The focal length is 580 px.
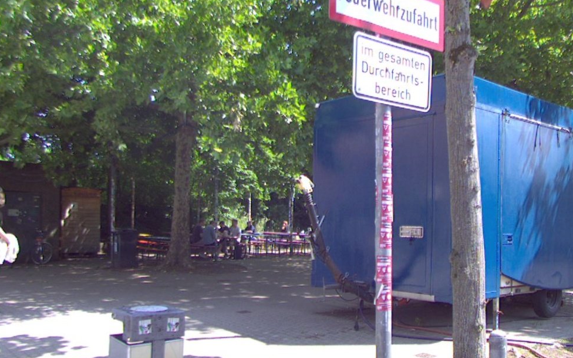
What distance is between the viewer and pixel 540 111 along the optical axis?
776 centimetres

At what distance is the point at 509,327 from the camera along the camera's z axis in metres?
7.35

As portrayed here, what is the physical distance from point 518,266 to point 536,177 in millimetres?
1196

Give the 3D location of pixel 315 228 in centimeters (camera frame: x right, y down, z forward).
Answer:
(35, 56, 681)

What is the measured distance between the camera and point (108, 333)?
21.6 feet

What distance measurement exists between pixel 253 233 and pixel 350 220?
18.3 metres

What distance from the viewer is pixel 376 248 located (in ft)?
24.5

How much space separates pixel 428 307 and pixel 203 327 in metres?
3.64

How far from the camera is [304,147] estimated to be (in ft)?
33.1

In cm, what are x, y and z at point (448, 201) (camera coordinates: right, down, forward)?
(187, 25, 665)

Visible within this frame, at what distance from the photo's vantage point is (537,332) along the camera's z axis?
698 centimetres

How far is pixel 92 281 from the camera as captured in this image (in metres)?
12.5

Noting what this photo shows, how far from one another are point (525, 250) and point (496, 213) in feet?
2.75

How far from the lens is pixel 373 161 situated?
760 centimetres

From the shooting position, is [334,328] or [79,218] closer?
[334,328]

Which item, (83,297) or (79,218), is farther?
(79,218)

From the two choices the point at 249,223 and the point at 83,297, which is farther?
the point at 249,223

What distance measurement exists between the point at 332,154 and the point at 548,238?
3.17 meters

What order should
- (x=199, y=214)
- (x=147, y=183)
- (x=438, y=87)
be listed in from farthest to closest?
(x=147, y=183) > (x=199, y=214) > (x=438, y=87)

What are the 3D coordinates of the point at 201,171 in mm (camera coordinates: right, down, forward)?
(-3515, -268, 24396)

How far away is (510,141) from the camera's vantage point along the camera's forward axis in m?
7.25

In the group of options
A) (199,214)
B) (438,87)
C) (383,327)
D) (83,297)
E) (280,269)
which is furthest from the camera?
(199,214)

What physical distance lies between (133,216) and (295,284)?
42.2ft
